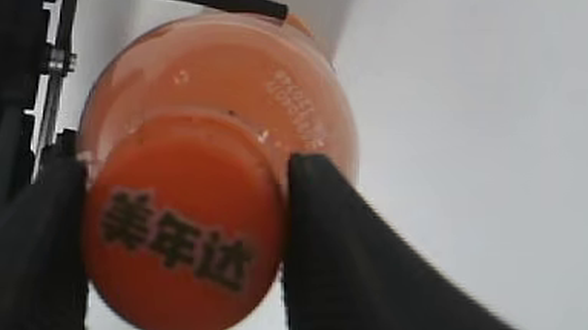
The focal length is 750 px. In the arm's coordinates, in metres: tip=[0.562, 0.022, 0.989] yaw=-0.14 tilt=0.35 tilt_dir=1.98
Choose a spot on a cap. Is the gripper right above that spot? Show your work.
Cap: pixel (183, 241)
Going straight down, the gripper lands at: (189, 216)
Offset right in the image ≈ 0.002 m
Offset up in the image ≈ 0.002 m
Image right, in the arm's axes = (cos(yaw), sin(yaw)) = (cos(-0.14), sin(-0.14)) = (0.990, -0.140)
Image up, in the arm's axes = (-sin(yaw), cos(yaw)) = (0.140, 0.990)
Move = offset right · image right + offset up · image up = 0.002 · (0.990, -0.140) + 0.002 · (0.140, 0.990) = (0.002, 0.002) m
New position = tip + move = (0.562, 0.022) + (0.002, 0.002) = (0.564, 0.024) m
Distance to move = √(0.002² + 0.002²) = 0.003 m
Lined up (within 0.02 m)? 0.003 < 0.02, so yes
